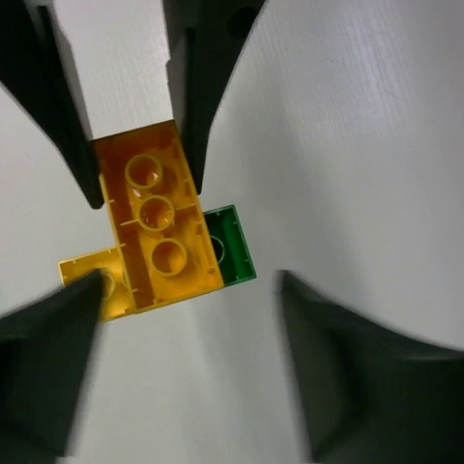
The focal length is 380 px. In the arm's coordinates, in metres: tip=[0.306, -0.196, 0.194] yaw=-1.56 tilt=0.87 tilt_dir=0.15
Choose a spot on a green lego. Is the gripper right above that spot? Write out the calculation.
Green lego: at (237, 270)
Going straight down, the gripper lands at: (189, 278)
Error right in the image ≈ 0.017 m
Error up in the image ≈ 0.003 m
Image right, in the arm's axes = (cos(yaw), sin(yaw)) = (cos(-1.56), sin(-1.56)) = (0.011, -1.000)
Image up, in the arm's axes = (-sin(yaw), cos(yaw)) = (1.000, 0.011)
Move = error right · image right + error up · image up = 0.017 · (0.011, -1.000) + 0.003 · (1.000, 0.011) = (0.003, -0.017) m
Goal = tip + move = (0.306, -0.196) + (0.003, -0.017) = (0.309, -0.213) m
Distance to move = √(0.003² + (-0.017)²) = 0.017 m
Lined up (within 0.02 m)? 0.017 < 0.02, so yes
